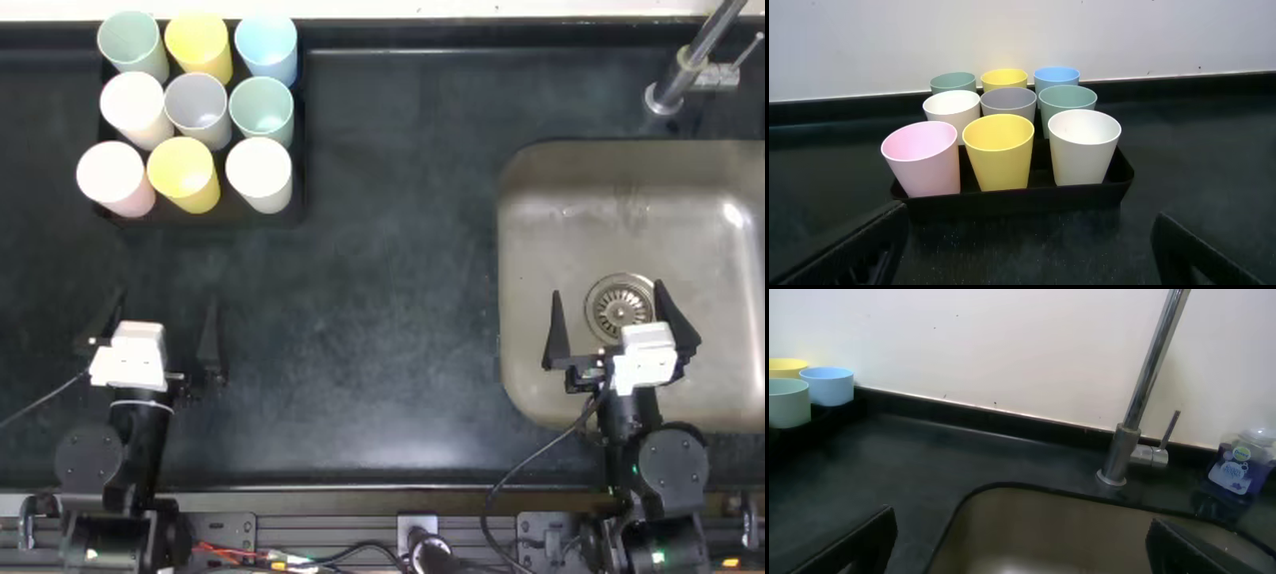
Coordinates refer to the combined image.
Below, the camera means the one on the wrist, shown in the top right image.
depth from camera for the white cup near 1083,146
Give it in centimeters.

24.1 centimeters

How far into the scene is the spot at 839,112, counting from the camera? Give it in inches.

18.9 inches

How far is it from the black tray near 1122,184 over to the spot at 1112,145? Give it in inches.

1.7 inches

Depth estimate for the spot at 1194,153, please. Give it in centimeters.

36.7 centimeters

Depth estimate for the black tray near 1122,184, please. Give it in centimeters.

25.6 centimeters

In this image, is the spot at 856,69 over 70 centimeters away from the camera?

no

